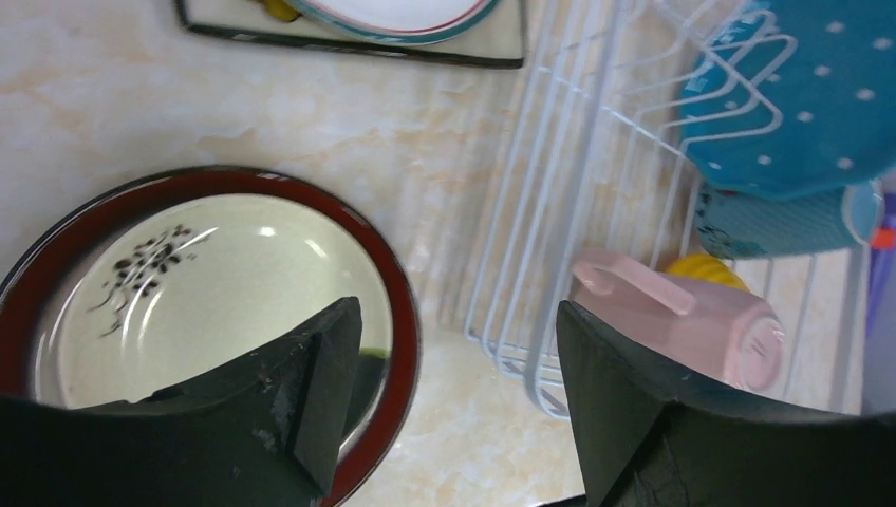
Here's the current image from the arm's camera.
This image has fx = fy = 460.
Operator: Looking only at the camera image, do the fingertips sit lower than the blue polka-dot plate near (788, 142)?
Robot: yes
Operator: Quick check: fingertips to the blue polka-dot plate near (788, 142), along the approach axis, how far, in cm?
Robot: 19.4 centimetres
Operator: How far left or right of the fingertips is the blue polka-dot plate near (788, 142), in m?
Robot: 0.243 metres right
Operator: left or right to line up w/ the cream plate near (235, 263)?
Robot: left
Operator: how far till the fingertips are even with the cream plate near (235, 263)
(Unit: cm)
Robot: 6.7 centimetres
